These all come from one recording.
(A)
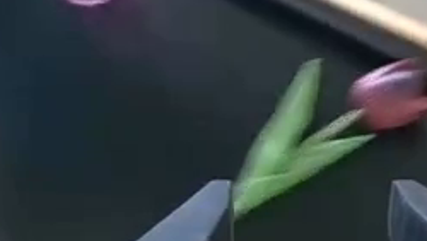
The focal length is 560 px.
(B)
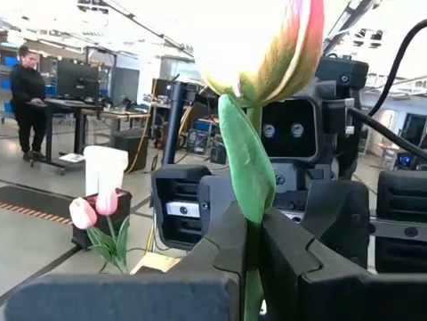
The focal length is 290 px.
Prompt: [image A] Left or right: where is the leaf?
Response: Right

